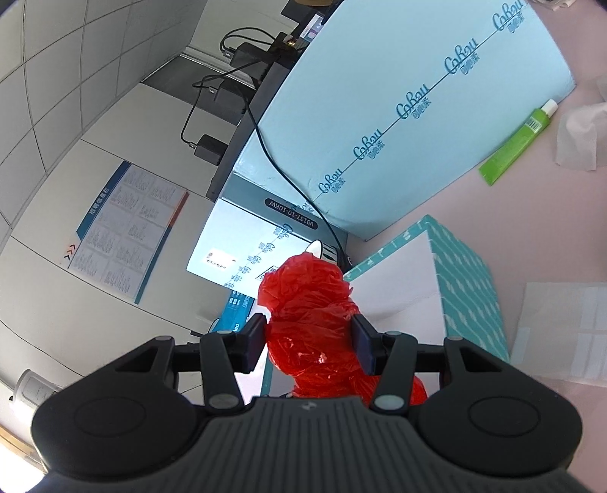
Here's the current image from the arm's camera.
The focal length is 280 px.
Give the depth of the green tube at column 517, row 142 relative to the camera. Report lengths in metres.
0.260
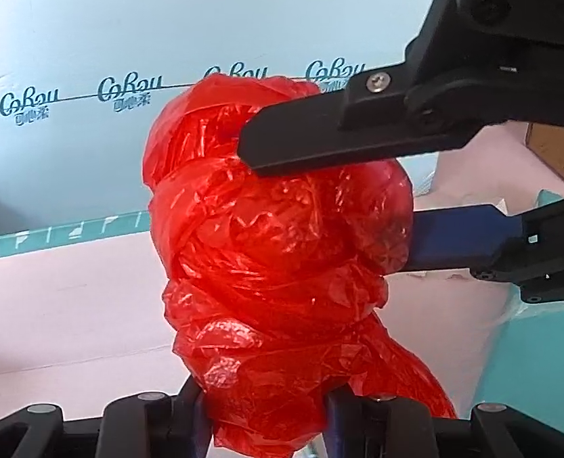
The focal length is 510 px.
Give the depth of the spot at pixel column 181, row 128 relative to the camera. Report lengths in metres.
0.121
